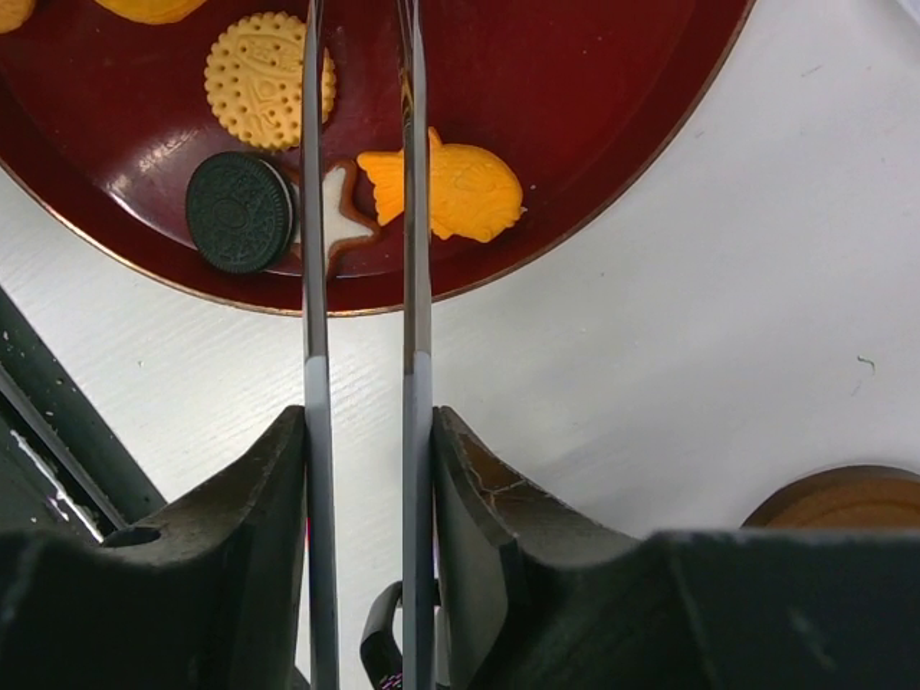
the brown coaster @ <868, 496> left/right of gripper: right
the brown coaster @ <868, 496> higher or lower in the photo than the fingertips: lower
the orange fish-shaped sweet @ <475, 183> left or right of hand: right
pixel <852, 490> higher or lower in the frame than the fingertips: lower
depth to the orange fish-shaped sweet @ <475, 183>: 23 centimetres
